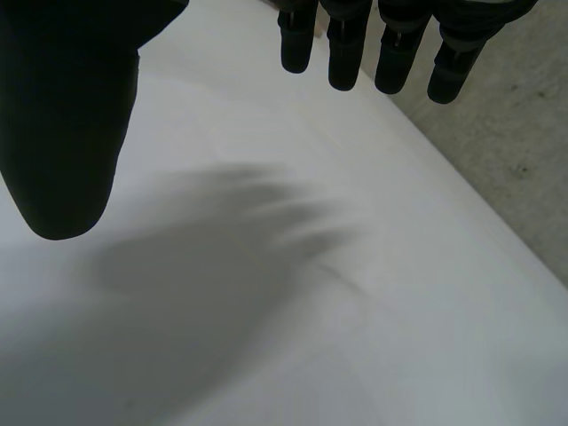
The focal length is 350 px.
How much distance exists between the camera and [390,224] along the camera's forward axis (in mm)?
305

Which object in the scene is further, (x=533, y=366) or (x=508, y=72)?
(x=508, y=72)

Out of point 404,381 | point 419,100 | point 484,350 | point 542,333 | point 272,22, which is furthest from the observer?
point 419,100

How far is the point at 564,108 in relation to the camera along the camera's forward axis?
20.76 inches

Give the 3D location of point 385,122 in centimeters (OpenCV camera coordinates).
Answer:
(15.9, -13.3, 53.1)

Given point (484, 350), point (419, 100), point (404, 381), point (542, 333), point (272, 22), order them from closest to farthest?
1. point (404, 381)
2. point (484, 350)
3. point (542, 333)
4. point (272, 22)
5. point (419, 100)

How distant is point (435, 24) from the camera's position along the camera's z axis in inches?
24.77

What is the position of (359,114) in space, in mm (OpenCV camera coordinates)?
(107, -129, 473)

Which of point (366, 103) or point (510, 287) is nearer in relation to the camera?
point (510, 287)

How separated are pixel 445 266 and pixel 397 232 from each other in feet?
0.202

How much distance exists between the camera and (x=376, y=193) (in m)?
0.331

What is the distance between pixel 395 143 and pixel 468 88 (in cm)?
24.1

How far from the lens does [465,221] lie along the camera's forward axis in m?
0.444

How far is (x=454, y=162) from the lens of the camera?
63.7 centimetres

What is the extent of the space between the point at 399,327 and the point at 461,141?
1.691 ft

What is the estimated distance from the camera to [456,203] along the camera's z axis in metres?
0.476

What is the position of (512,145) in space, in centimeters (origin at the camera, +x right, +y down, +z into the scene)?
(38.5, -10.8, 57.5)

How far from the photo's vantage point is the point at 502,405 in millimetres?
229

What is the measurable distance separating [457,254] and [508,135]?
0.345 meters

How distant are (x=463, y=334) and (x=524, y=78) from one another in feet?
1.625

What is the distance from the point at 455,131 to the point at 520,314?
383 millimetres

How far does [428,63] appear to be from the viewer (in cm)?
64.7
